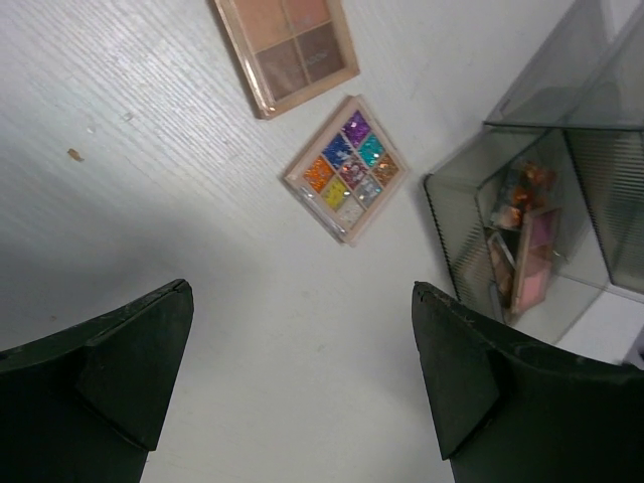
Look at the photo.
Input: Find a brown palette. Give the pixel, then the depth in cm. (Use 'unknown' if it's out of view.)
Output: (x=287, y=51), 21 centimeters
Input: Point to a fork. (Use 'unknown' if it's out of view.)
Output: unknown
